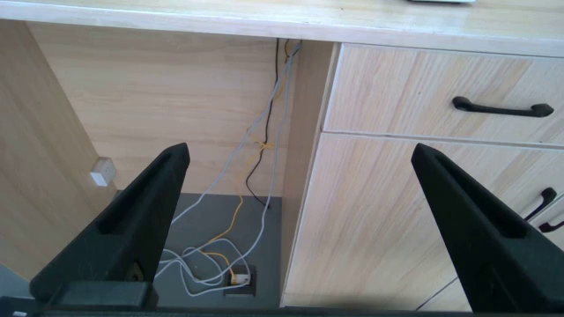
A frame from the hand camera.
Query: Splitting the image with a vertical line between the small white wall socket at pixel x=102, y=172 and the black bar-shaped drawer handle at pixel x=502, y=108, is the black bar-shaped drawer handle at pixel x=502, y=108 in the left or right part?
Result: right
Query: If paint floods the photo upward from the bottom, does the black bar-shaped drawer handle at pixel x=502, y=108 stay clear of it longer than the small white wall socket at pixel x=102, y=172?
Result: yes
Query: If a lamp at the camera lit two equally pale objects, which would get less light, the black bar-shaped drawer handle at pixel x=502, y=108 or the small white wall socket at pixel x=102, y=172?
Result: the small white wall socket
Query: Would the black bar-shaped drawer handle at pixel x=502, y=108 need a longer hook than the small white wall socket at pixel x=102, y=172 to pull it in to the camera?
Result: no
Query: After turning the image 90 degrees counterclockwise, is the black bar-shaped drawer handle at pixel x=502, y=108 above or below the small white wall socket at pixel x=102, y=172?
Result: above
